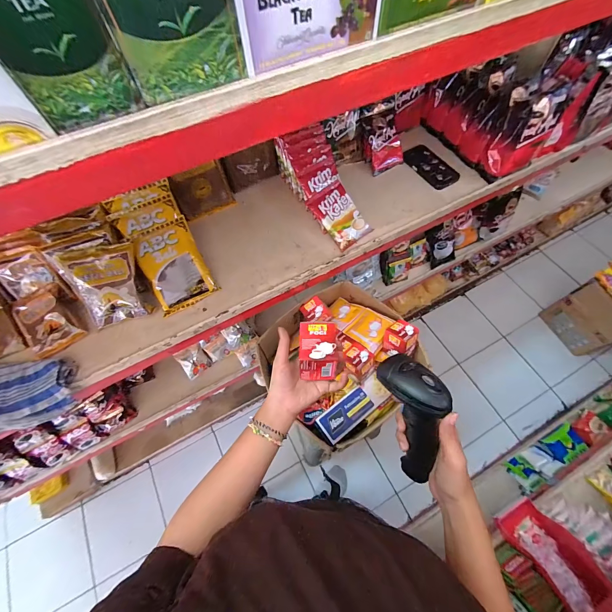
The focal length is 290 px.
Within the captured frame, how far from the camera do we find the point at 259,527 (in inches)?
10.44

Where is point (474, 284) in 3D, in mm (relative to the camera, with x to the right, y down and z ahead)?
(972, -124, 1660)

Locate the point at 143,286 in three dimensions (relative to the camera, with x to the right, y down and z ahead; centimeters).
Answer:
(-37.5, -4.5, 66.5)

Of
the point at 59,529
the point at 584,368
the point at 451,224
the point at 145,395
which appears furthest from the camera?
the point at 584,368

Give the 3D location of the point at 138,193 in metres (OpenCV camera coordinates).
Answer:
(-0.350, -0.235, 0.603)

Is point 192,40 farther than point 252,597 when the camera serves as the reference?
Yes

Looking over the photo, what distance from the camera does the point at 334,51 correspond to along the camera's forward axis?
1.045 ft

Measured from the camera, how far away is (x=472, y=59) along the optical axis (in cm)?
41.3

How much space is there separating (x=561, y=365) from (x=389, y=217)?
4.591 feet

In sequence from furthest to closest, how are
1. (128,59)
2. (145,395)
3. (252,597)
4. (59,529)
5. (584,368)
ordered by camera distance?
1. (584,368)
2. (59,529)
3. (145,395)
4. (128,59)
5. (252,597)

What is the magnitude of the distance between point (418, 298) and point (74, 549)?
196.3 cm

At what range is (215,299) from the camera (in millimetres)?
646

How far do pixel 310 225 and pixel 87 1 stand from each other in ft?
1.81

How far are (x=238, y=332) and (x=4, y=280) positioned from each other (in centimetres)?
53.4

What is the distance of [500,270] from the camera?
5.749ft

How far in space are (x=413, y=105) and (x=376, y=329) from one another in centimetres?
66.0

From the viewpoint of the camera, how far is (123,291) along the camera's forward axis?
0.58m

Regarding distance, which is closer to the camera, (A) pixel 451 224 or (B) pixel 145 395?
(B) pixel 145 395

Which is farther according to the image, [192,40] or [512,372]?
[512,372]

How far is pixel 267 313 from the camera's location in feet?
3.34

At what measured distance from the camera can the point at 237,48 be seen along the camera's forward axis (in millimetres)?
274

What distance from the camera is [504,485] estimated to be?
1.17 m

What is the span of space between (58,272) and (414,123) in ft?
3.28
